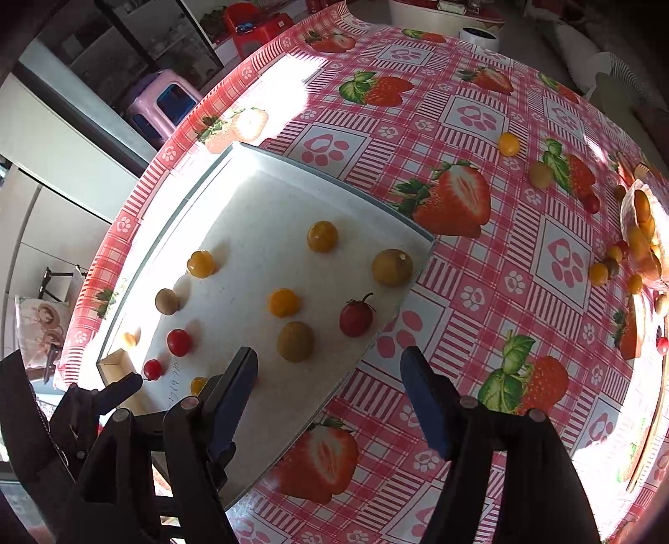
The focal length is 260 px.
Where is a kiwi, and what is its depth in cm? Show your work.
Location: (391, 267)
Edges: (392, 249), (392, 287)
Span in the image = 287 - 249 = 38 px
Real span: about 2.5 cm
Distance from the camera = focal length * real span / span in the image = 260 * 2.5 / 38 = 17.1 cm
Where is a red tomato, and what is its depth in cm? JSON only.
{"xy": [180, 342], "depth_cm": 18.5}
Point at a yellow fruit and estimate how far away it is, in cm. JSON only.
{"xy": [507, 144], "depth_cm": 17.1}
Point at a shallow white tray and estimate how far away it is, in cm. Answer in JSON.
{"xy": [251, 210], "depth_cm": 22.0}
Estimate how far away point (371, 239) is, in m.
0.19
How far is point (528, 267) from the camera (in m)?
0.16
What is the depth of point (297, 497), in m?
0.15
